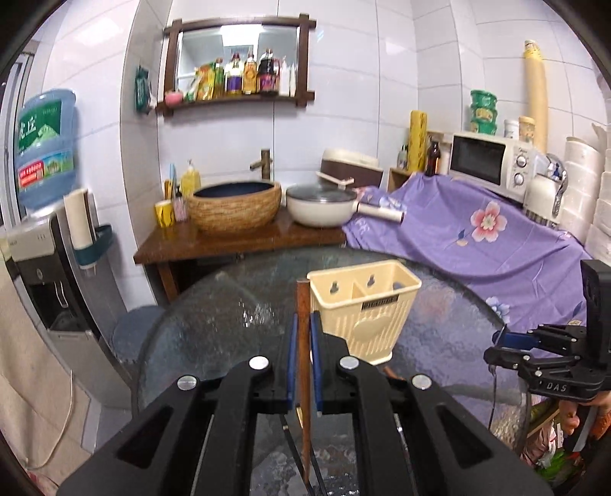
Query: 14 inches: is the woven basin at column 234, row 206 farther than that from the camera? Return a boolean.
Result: true
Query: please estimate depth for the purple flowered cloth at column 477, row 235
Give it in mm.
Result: Maybe 715 millimetres.
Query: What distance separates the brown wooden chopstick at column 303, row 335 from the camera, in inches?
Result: 4.7 inches.
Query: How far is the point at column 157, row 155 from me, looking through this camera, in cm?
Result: That's 91.2 centimetres.
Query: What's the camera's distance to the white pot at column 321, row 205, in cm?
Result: Looks like 81.1 centimetres.
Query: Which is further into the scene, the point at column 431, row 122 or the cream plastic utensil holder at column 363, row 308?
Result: My answer is the point at column 431, row 122.
